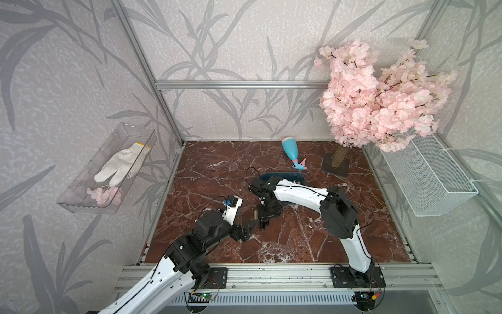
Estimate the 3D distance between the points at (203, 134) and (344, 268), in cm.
103.8
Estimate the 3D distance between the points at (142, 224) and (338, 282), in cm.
88.3
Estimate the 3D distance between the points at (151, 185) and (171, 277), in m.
0.605
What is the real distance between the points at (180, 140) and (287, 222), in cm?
84.0
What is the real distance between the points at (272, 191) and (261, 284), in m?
0.383
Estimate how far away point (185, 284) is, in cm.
60.3
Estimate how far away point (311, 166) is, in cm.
111.1
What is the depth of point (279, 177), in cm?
68.7
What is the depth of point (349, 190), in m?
1.009
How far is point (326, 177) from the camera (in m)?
1.061
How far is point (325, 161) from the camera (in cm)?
112.9
